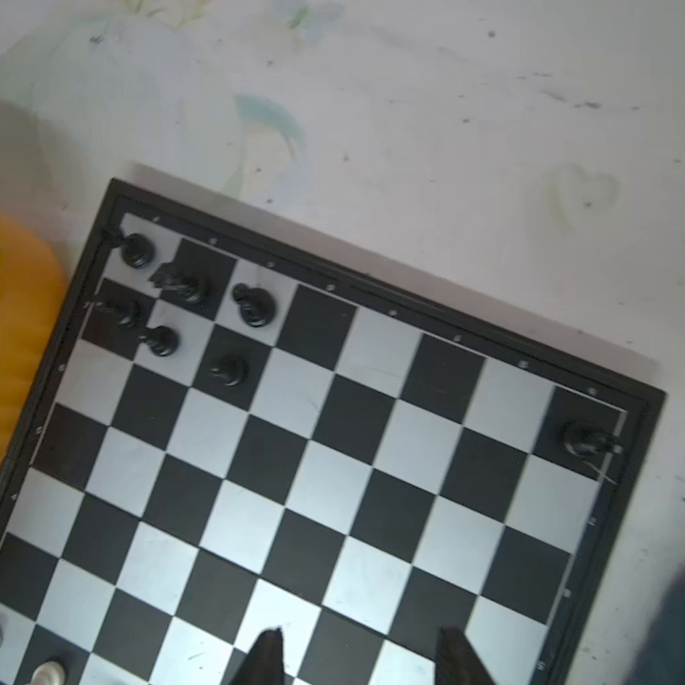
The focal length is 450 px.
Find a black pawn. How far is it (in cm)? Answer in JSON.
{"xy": [257, 306], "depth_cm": 23.5}
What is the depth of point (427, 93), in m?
0.264
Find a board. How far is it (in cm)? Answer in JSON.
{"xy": [359, 498], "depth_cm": 23.4}
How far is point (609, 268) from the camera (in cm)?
24.9
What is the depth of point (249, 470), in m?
0.240
